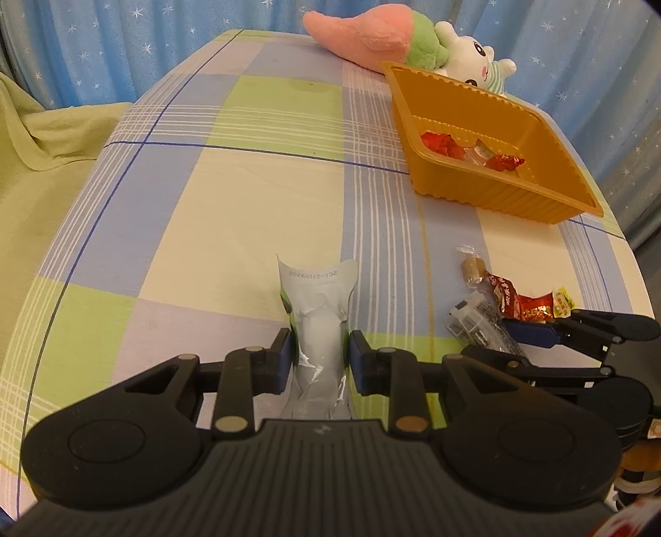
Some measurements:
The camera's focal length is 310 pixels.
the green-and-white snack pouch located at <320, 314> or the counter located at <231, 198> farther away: the counter
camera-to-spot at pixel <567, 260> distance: 0.293 metres
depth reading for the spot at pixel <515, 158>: 0.336 metres
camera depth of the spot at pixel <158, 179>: 0.263 metres
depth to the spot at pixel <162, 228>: 0.236 metres
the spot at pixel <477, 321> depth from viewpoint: 0.212 metres
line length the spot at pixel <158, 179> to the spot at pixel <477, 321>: 0.309 metres
